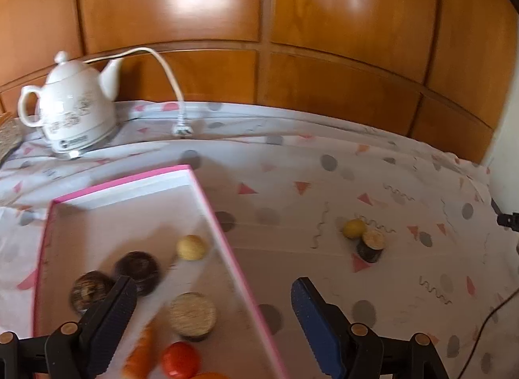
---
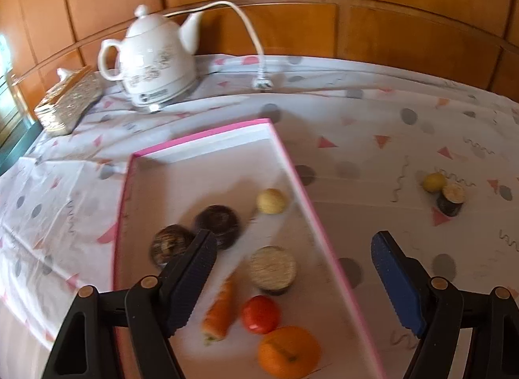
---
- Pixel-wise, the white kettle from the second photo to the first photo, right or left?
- Left.
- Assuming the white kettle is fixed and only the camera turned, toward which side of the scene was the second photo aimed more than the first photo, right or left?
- Left.
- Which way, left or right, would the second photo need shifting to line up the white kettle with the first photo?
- Left.
